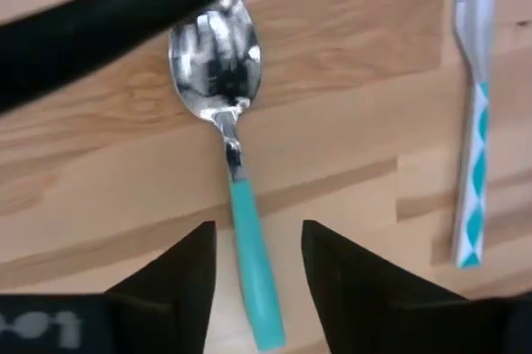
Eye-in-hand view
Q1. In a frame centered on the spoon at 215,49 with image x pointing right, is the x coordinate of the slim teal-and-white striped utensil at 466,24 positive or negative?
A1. Positive

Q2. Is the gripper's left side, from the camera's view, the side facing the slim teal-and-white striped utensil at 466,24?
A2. No

